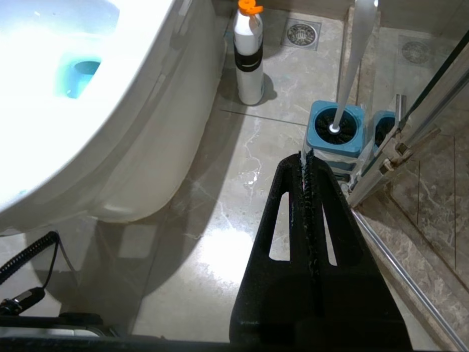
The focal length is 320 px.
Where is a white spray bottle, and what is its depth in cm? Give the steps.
Location: (247, 28)
Endpoints: (234, 52), (262, 52)
Apparent span = 262 - 234 = 28 px
Physical span ≈ 5.6 cm
Depth = focal length * physical span / apparent span = 320 * 5.6 / 28 = 64.0 cm
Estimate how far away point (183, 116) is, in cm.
62.4
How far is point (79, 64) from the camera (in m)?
0.561
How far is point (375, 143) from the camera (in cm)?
50.2
